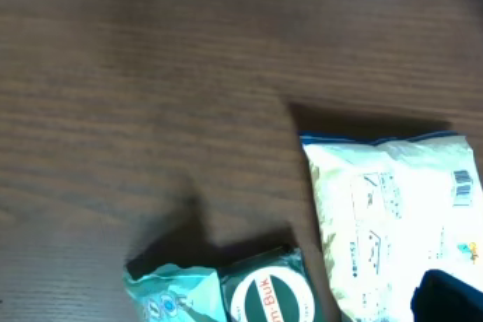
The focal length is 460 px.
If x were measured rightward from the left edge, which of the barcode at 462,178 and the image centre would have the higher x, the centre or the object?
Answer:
the object
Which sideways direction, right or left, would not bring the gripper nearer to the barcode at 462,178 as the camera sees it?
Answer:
left
